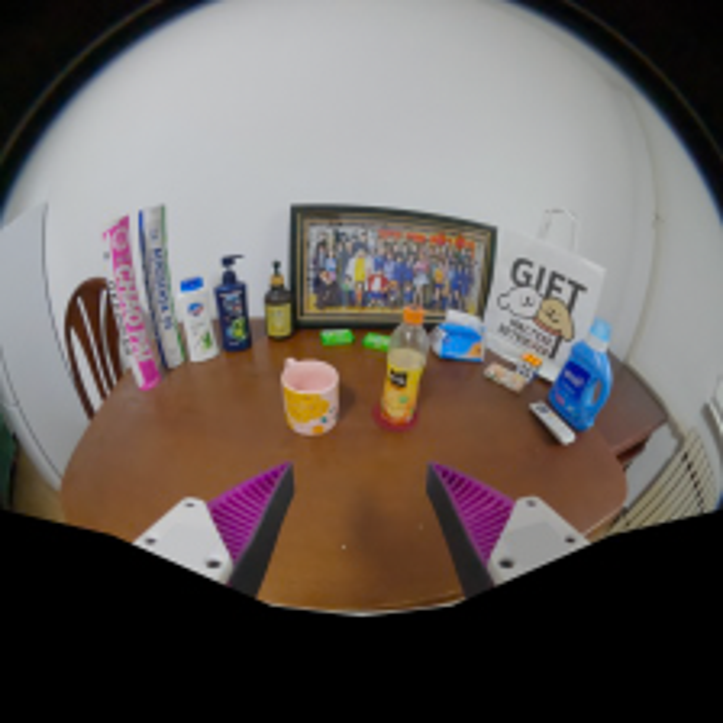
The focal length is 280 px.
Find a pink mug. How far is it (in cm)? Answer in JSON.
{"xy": [311, 395], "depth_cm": 41.9}
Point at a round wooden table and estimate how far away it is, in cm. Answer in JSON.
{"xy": [356, 511], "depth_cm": 35.3}
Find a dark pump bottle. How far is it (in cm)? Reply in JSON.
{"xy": [234, 305], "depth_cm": 61.1}
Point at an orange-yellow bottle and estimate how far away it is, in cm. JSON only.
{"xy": [405, 379], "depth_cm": 44.4}
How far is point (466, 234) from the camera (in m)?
0.755
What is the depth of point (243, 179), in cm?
63.1
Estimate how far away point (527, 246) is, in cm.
59.9
